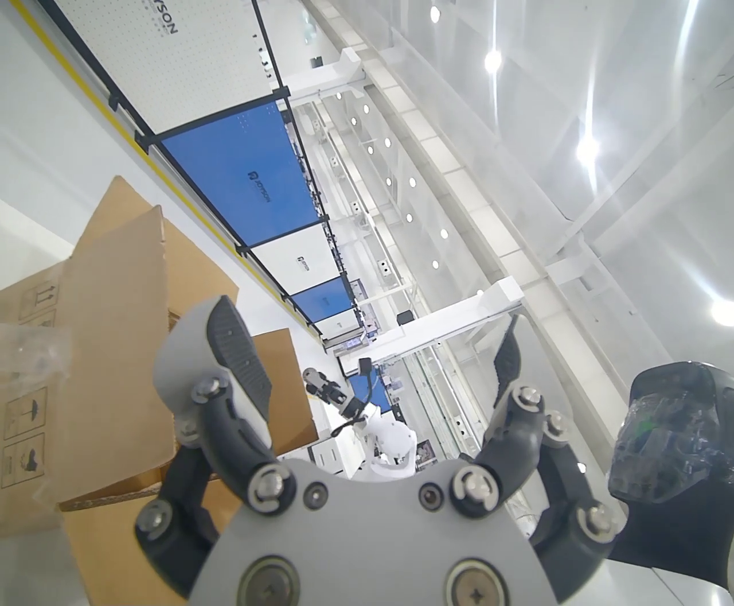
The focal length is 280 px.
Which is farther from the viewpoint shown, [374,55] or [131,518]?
[374,55]

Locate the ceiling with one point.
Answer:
[516, 143]

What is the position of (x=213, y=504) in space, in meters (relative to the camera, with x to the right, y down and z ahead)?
(-0.193, 0.241, 0.313)

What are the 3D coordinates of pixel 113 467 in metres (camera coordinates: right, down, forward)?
(-0.175, 0.110, 0.170)

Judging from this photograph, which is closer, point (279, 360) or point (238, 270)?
point (279, 360)

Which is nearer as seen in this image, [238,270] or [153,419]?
[153,419]

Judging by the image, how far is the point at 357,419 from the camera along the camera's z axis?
0.629m

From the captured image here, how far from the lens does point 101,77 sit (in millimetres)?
1514

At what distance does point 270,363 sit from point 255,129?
2372 millimetres

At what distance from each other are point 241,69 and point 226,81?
129mm

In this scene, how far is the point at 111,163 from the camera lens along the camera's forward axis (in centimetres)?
154.4

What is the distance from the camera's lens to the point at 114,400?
7.38 inches

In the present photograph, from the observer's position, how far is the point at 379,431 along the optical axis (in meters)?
0.609

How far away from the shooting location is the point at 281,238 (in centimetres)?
331.0

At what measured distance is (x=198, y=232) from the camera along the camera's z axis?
2.369 meters

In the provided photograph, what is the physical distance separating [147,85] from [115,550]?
253.4 centimetres

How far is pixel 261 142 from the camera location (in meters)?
2.274

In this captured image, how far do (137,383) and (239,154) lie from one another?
267.3cm
